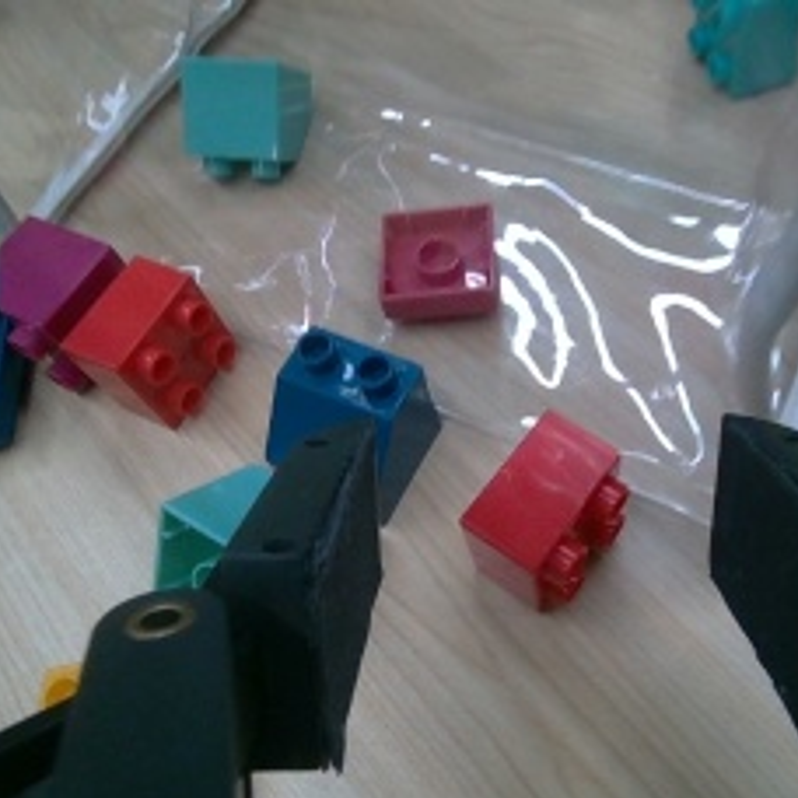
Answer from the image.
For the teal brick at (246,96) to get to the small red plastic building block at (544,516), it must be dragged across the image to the right.
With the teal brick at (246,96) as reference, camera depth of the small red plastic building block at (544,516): closer.
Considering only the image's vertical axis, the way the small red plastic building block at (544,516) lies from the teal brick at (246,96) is down.
